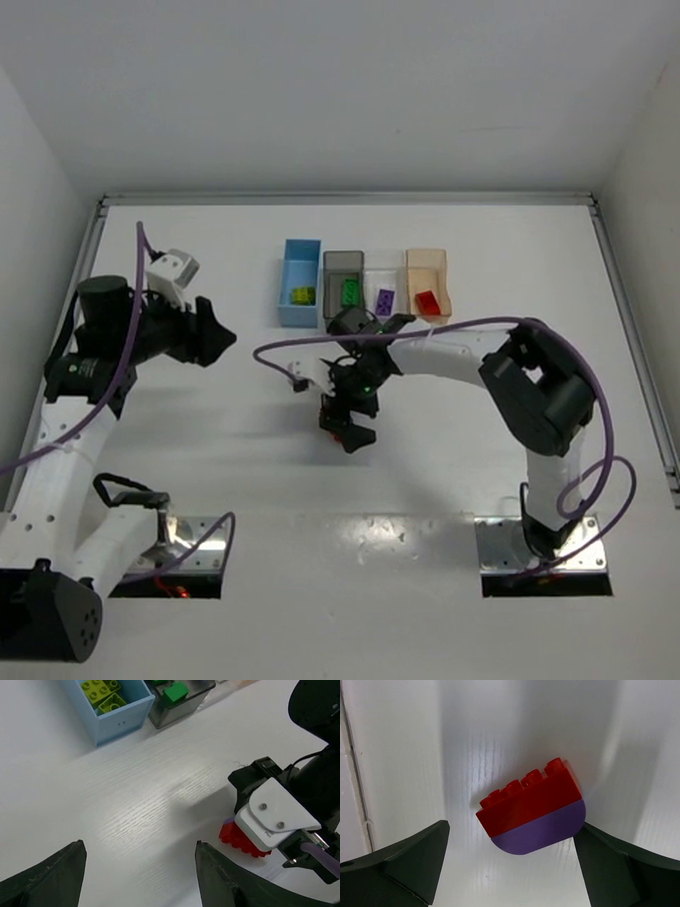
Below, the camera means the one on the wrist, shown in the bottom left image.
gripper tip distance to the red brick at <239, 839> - 26.4 centimeters
